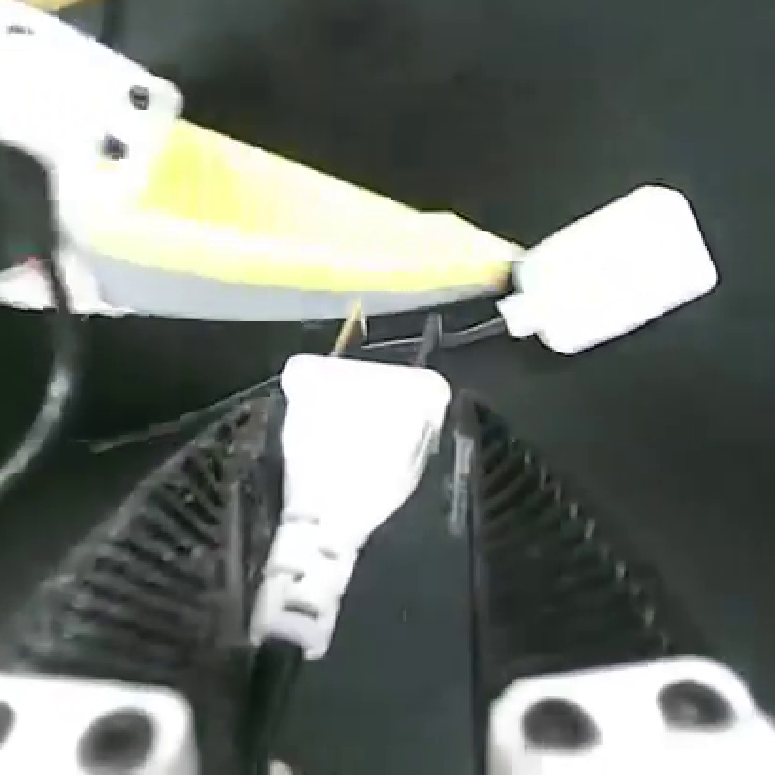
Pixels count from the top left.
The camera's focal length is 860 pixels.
A grasp on the white outlet socket requires a jaw opening of about 1.3 inches.
The real-world distance between the white outlet socket at (611, 269) and the white two-prong plug at (350, 445) is approximately 5.0 inches.
The estimated length of the white outlet socket is 2.3 inches.
